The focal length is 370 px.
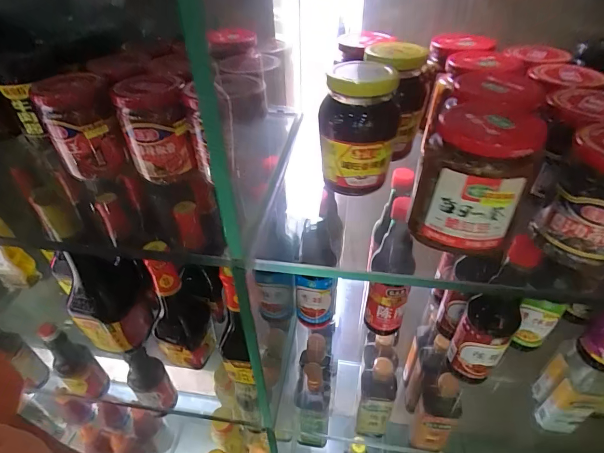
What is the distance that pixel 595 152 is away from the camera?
0.787 feet

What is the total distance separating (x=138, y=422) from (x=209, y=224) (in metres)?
0.77

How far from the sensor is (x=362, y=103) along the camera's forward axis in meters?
0.30

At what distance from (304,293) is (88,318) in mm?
303

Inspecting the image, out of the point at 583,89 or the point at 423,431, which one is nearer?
the point at 583,89

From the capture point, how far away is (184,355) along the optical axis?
1.700ft

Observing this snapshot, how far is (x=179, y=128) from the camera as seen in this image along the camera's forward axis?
0.34 metres

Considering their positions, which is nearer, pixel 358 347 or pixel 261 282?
pixel 261 282

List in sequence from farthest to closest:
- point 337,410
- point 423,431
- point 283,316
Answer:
1. point 337,410
2. point 423,431
3. point 283,316

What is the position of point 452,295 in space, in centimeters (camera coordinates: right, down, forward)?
(21.5, 9.8, 52.7)

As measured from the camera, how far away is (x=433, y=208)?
27.0cm

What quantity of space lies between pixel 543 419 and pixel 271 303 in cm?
61.5

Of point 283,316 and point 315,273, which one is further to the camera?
point 283,316

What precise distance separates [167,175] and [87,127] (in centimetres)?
8.4

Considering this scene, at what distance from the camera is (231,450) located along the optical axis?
917 mm

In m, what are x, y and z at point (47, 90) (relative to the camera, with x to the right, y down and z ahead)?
(-0.234, -0.125, 0.340)

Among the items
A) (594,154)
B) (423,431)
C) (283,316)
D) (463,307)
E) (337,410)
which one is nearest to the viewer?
(594,154)

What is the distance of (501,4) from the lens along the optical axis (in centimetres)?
71.7

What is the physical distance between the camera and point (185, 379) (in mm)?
1088

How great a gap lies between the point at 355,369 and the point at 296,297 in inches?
16.99

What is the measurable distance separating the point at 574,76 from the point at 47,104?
483mm

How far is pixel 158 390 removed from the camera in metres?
0.73

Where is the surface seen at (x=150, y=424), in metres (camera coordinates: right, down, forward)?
(-0.405, 0.530, 0.988)
